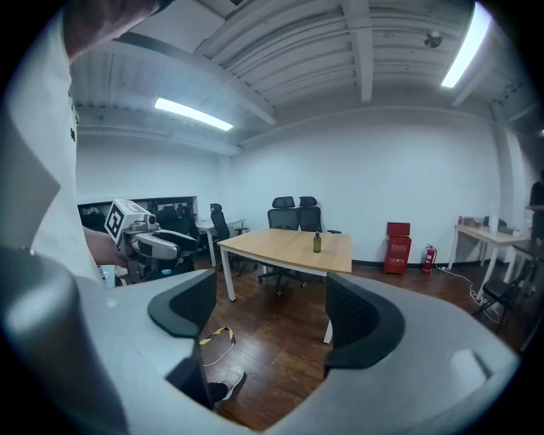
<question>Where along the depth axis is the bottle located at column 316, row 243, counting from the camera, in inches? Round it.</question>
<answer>27 inches.</answer>
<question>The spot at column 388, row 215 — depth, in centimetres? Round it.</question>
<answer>Somewhere near 116 centimetres.</answer>
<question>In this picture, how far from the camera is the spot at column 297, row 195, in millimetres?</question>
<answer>1751 millimetres, roughly.</answer>
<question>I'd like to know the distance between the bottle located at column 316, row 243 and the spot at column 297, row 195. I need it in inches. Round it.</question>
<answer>Around 45 inches, point to point.</answer>
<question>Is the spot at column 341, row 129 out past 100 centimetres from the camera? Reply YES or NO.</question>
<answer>YES</answer>
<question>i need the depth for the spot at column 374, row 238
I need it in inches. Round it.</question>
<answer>It's roughly 50 inches from the lens.</answer>
